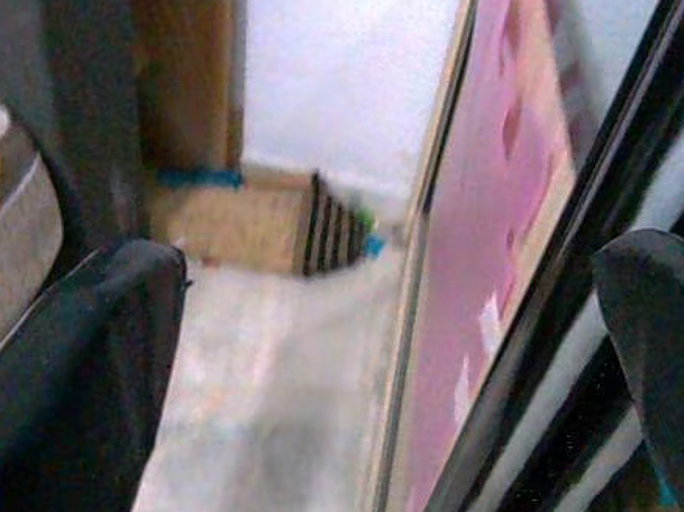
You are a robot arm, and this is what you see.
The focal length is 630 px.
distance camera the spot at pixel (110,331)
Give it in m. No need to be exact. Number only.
0.07
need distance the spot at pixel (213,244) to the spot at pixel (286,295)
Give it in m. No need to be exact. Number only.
0.16
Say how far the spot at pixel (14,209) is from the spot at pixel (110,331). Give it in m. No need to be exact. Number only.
0.76
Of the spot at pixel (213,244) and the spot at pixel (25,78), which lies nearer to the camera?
spot at pixel (25,78)
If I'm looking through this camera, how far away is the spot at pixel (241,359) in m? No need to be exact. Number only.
1.04
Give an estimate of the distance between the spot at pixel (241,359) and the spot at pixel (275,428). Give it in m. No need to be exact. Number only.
0.13
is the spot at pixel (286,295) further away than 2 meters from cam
nope
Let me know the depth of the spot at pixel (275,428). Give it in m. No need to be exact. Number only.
0.96
